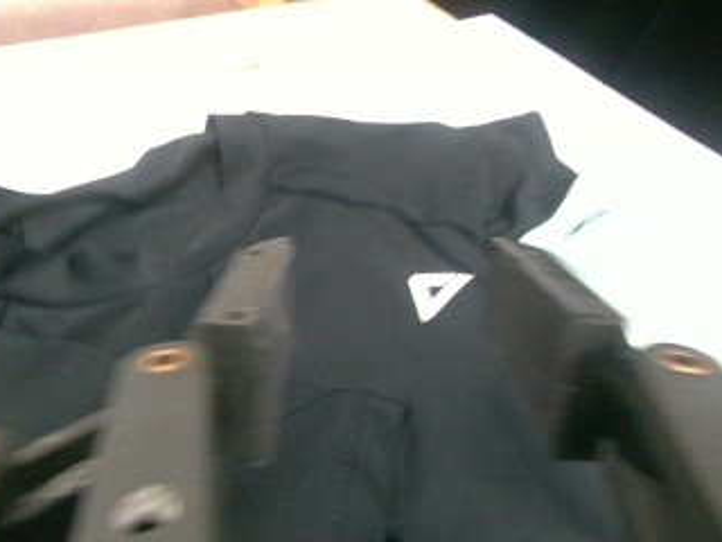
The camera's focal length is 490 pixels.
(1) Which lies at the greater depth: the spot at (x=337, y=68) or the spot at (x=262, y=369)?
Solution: the spot at (x=337, y=68)
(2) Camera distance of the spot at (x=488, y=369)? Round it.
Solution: The camera is 17 cm from the spot at (x=488, y=369).
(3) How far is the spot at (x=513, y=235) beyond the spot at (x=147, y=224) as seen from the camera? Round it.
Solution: It's 4 cm farther away.
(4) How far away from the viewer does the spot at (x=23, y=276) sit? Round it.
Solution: It's roughly 16 cm from the lens.
